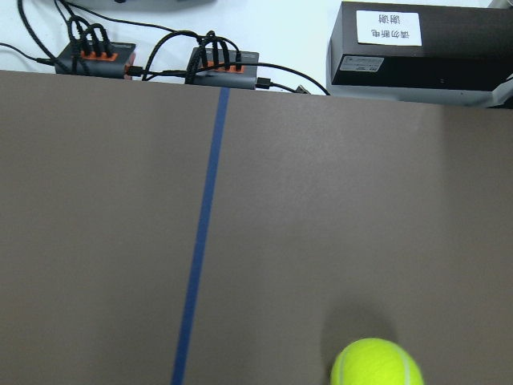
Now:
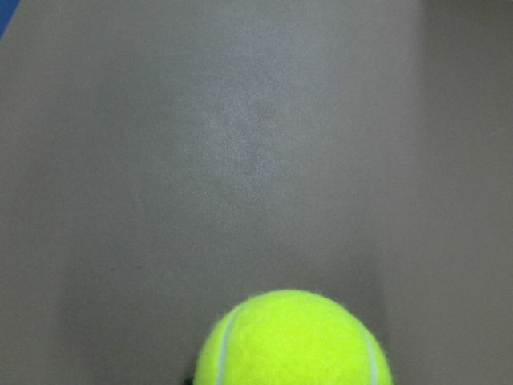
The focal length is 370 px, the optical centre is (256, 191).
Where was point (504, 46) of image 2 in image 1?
[503, 143]
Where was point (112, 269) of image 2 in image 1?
[287, 325]
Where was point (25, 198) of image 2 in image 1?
[238, 293]
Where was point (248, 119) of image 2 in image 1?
[341, 229]
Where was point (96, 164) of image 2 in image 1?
[267, 269]
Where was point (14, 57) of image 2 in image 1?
[214, 215]
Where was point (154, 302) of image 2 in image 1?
[310, 340]
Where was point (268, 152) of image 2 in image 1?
[356, 248]
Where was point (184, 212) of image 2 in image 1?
[316, 289]
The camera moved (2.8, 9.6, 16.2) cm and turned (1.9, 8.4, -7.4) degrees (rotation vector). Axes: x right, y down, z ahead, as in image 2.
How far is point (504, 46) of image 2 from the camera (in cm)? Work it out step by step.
In image 1: (503, 143)
Lens distortion: small
Corrected for the turn = (503, 143) rotated by (-1.9, -8.4, 7.4) degrees = (434, 185)
Shift in y = 185 - 46 = 139 px
Pixels from centre = 185 - 191 = -6 px
Depth = (focal length × move down - pixels from centre × move ahead) / shift = (370 × 9.6 - (-6) × 16.2) / 139 = (3552 - (-97.2)) / 139 = 3649.2 / 139 = 26.3 cm
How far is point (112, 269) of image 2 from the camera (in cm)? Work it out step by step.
In image 1: (287, 325)
Lens distortion: small
Corrected for the turn = (287, 325) rotated by (-1.9, -8.4, 7.4) degrees = (214, 339)
Shift in x = 214 - 112 = 102 px
Pixels from centre = 214 - 256 = -42 px
Depth = (focal length × move right - pixels from centre × move ahead) / shift = (370 × 2.8 - (-42) × 16.2) / 102 = (1036 - (-680.4)) / 102 = 1716.4 / 102 = 16.8 cm
